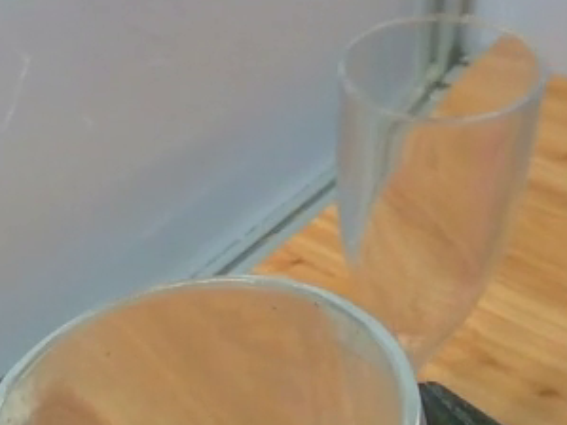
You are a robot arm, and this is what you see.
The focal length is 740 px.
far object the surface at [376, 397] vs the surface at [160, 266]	the surface at [160, 266]
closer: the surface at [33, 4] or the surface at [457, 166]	the surface at [457, 166]
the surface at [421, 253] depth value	23.4 cm
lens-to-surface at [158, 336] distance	14.0 cm
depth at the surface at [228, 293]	14.1 cm
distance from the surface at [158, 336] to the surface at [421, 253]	11.5 cm
